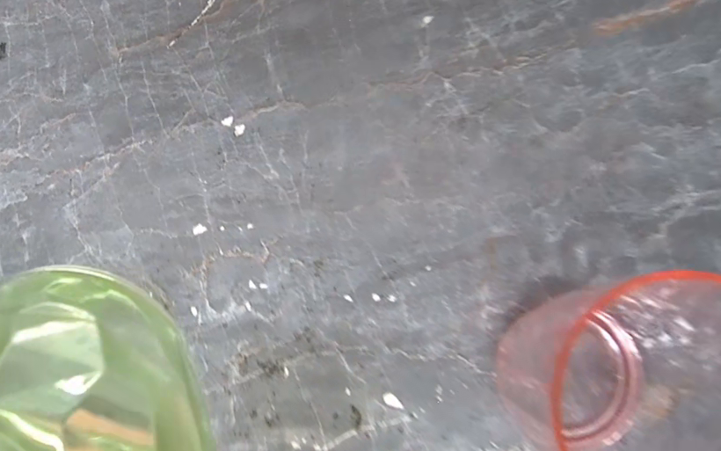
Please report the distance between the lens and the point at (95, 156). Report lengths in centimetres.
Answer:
28.6 cm
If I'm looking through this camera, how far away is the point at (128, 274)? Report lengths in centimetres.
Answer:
28.2 cm
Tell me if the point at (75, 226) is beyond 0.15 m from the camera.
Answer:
yes
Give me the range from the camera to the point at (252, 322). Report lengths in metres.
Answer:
0.288 m
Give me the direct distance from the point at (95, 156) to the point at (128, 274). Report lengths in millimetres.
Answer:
61 mm
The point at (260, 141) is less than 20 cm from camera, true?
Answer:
no
